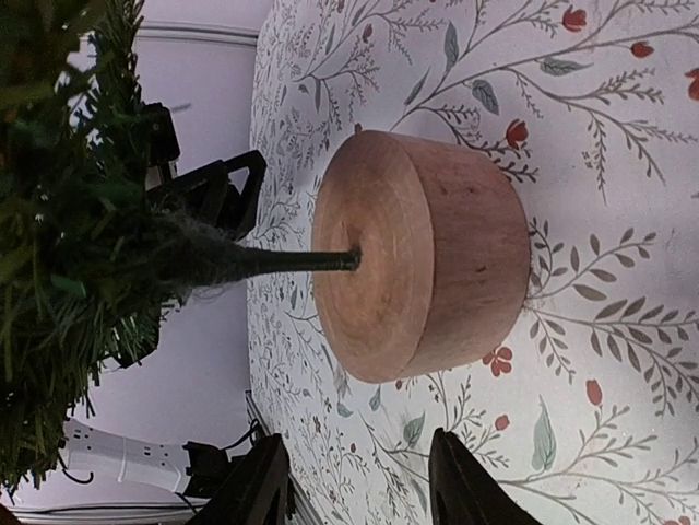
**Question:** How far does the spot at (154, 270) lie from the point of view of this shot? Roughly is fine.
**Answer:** Around 11 centimeters

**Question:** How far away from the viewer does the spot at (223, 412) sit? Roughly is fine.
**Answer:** Around 72 centimeters

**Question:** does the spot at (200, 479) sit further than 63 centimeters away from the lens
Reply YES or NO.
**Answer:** NO

